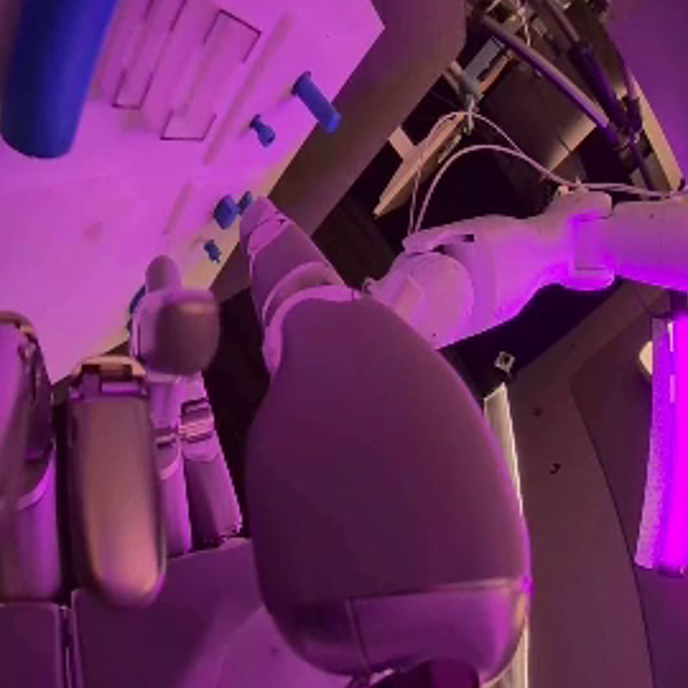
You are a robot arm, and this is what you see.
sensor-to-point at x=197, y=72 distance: 0.14 metres.
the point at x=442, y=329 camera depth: 0.39 metres.
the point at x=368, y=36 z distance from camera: 0.29 metres.
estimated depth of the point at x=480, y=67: 1.19 metres.
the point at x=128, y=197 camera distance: 0.19 metres.
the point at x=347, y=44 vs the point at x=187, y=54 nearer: The point at x=187, y=54.
